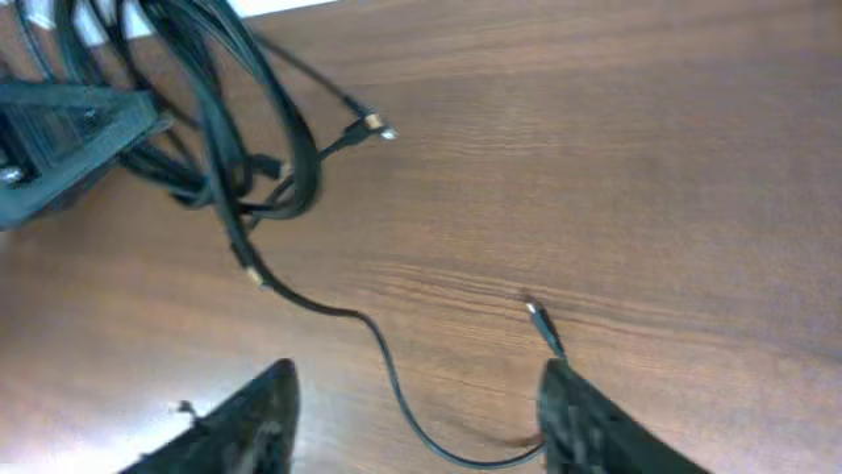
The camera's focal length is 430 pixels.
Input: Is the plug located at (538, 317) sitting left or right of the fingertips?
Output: right
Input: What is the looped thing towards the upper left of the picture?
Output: A bundle of dark cables
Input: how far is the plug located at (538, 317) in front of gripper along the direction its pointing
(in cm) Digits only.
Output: 26.1
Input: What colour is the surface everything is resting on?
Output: The surface is brown.
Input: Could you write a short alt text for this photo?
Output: A robot gripper's view of a brown wood-grain surface with dark cables lying on it.
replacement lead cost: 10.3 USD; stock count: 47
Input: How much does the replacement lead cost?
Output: The replacement lead costs 10.3 USD.
